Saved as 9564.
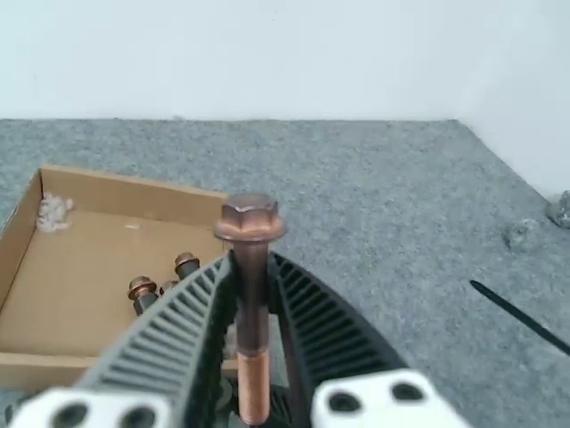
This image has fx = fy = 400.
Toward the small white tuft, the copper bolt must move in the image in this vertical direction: up.
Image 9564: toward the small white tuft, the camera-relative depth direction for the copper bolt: farther
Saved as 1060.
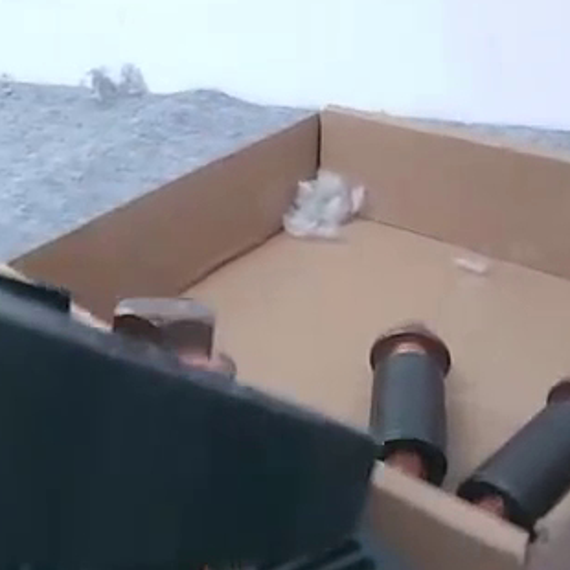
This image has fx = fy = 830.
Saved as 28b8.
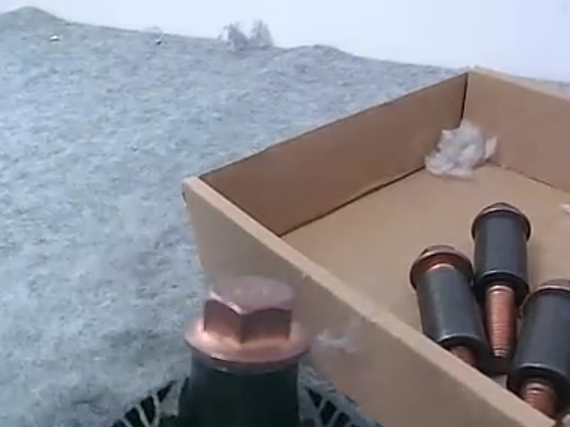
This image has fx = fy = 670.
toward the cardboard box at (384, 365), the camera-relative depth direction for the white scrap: closer
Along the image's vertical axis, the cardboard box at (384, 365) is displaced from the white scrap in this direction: down.
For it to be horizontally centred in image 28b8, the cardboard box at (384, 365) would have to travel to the left.
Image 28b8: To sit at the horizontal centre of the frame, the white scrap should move left.
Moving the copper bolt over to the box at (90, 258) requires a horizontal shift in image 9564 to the left.
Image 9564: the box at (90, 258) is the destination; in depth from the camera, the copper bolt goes farther
